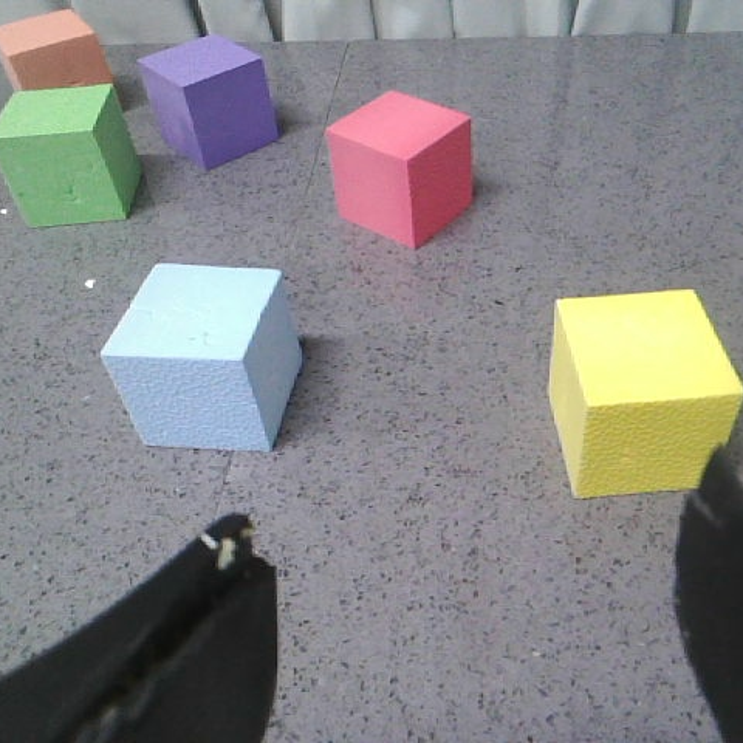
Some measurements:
Where is the red cube seen at column 401, row 150 relative to my fingertips, in my own frame?
(A) 3.4 centimeters left; 2.8 centimeters down; 33.4 centimeters forward
(B) 3.4 centimeters right; 2.8 centimeters down; 33.4 centimeters forward
(C) 3.4 centimeters right; 2.8 centimeters up; 33.4 centimeters forward
(D) 3.4 centimeters left; 2.8 centimeters up; 33.4 centimeters forward
=> D
